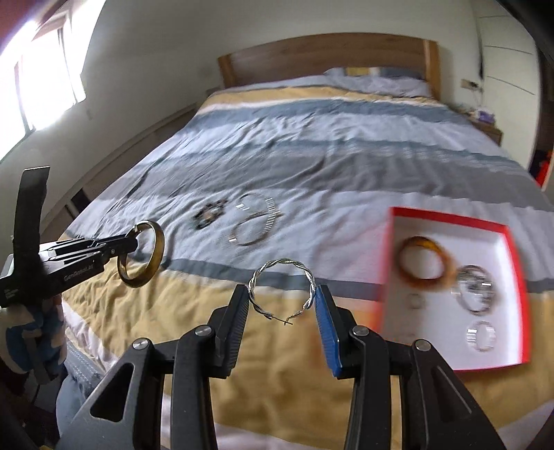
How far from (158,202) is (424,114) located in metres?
1.08

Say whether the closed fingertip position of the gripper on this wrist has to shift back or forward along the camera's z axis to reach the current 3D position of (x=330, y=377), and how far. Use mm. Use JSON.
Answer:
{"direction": "forward", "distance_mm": 40}

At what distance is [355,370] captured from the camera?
6.4 cm

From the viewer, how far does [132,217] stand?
1.501 feet

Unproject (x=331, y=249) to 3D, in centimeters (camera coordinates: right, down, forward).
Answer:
(6.8, 1.7, 28.3)

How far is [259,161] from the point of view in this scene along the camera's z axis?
1.689 ft

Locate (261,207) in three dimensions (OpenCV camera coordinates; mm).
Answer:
(-35, -51, 375)

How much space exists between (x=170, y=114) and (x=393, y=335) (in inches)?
86.53

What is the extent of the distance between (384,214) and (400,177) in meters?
0.12

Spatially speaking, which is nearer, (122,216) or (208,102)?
(122,216)

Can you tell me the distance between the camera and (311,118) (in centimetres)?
74.3

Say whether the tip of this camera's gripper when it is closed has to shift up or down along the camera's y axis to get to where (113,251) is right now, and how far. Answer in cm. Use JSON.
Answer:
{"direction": "up", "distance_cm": 2.1}

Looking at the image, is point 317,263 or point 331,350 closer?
point 331,350

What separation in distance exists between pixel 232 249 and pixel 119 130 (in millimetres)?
1633

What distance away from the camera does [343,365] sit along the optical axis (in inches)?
2.52

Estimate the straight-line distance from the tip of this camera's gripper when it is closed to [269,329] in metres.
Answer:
0.11

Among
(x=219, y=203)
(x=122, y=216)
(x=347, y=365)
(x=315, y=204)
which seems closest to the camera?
(x=347, y=365)

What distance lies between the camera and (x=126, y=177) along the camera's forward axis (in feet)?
2.42

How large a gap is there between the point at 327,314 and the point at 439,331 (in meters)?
0.18

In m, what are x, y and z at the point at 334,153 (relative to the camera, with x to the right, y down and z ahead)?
(0.129, -0.202, 0.483)

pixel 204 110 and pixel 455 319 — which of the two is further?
pixel 204 110

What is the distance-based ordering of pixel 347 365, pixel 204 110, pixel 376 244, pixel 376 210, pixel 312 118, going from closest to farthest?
pixel 347 365 → pixel 376 244 → pixel 376 210 → pixel 312 118 → pixel 204 110

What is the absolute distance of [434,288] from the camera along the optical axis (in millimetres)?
205

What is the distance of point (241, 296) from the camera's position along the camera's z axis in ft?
0.36

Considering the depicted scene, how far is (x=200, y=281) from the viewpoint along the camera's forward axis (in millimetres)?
281

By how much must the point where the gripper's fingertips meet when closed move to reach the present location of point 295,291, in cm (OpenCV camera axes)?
(1.5, 2.9, 11.8)

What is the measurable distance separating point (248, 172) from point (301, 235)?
0.820 feet
